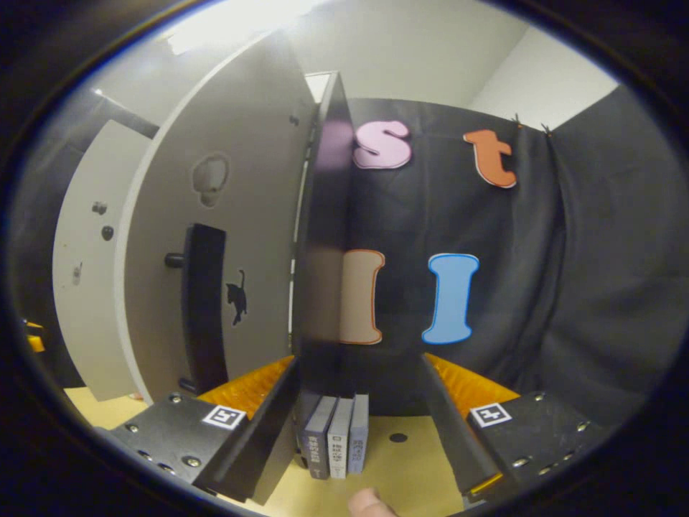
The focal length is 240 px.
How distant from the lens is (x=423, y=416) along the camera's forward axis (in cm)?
64.7

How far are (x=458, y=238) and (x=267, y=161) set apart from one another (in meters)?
0.581

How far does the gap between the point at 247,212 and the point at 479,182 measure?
0.700m

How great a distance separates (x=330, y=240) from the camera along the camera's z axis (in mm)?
482

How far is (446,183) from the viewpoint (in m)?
0.635

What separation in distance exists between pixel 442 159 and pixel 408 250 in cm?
36.6

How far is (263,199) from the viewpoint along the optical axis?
0.253 meters

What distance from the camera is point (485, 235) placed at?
610 millimetres

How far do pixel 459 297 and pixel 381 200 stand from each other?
16.16 inches

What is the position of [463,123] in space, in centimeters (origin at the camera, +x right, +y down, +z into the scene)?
(43.2, -57.6, 63.3)

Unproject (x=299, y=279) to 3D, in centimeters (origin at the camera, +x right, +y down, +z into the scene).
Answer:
(-6.5, 3.5, 32.7)

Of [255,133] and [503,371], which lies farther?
[503,371]

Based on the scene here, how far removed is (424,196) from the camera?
646 millimetres

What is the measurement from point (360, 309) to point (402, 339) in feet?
0.556

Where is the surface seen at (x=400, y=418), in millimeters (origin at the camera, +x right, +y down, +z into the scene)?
(200, 691, 654)

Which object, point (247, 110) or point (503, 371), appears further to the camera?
point (503, 371)

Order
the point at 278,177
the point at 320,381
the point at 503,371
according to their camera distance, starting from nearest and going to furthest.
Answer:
the point at 278,177 → the point at 320,381 → the point at 503,371

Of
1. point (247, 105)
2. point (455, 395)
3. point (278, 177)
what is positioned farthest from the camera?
point (278, 177)

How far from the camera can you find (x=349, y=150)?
2.027 ft

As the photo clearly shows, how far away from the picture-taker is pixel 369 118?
67.8 cm

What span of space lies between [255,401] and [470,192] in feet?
2.500

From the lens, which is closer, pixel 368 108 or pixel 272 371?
pixel 272 371

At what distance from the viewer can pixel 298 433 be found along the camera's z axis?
29.5 centimetres
